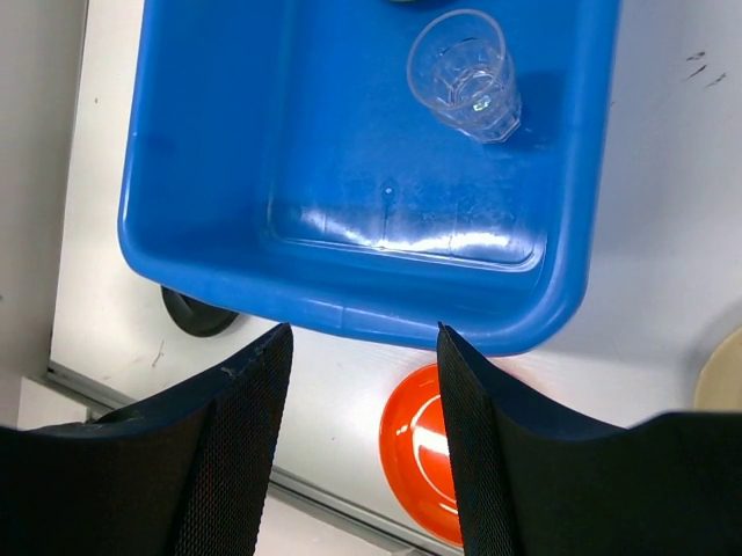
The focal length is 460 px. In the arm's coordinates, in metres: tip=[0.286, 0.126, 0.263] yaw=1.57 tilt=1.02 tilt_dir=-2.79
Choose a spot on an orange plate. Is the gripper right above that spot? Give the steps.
Orange plate: pixel (413, 445)
Going straight down, the gripper lands at: (471, 321)
Error right in the picture ≈ -0.100 m
Error up in the picture ≈ -0.116 m
Picture right, in the arm's axes = (cos(yaw), sin(yaw)) = (cos(1.57), sin(1.57)) = (0.001, 1.000)
Picture up, in the arm's axes = (-sin(yaw), cos(yaw)) = (-1.000, 0.001)
Move = error right * picture right + error up * picture up = -0.100 * (0.001, 1.000) + (-0.116) * (-1.000, 0.001) = (0.116, -0.100) m
New position = tip + move = (0.286, 0.126) + (0.116, -0.100) = (0.402, 0.026) m
Distance to move = sqrt(0.116^2 + (-0.100)^2) = 0.153 m
Lined up (within 0.02 m)? 0.153 >= 0.02, so no
